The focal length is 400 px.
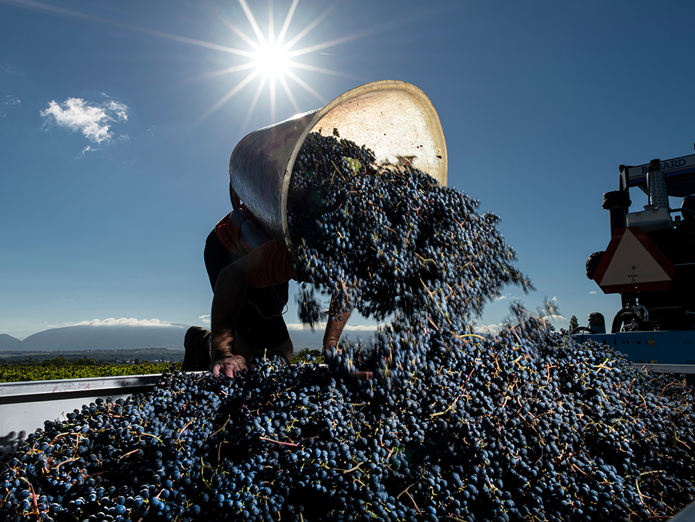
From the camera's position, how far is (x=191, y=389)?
1460mm

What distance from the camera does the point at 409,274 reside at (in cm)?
165

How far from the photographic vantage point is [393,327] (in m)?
1.53

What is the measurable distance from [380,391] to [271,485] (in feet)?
1.35

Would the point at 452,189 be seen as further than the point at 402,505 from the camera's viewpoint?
Yes

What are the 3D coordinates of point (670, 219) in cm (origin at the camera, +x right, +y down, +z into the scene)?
(246, -32, 313)

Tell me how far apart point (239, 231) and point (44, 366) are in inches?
367

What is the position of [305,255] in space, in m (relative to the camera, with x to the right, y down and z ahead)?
(-0.17, -0.02, 1.61)

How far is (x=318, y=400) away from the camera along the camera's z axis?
127 centimetres

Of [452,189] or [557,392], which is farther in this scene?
[452,189]

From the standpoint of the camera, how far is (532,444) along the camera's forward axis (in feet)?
4.07

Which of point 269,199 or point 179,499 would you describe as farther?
point 269,199

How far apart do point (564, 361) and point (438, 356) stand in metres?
0.54

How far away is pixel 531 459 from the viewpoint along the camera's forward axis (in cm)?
121

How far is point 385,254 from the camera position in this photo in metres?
1.61

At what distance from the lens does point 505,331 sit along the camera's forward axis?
5.31ft

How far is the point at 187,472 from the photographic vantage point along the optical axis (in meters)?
1.05

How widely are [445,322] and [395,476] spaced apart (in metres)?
0.62

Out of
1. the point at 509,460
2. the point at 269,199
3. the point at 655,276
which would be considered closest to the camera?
the point at 509,460

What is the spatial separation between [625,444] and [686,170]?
10.2 ft

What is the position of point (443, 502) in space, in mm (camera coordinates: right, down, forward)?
(250, 630, 1058)

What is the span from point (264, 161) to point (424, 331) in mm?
973

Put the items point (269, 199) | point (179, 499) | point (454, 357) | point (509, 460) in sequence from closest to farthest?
point (179, 499) < point (509, 460) < point (454, 357) < point (269, 199)
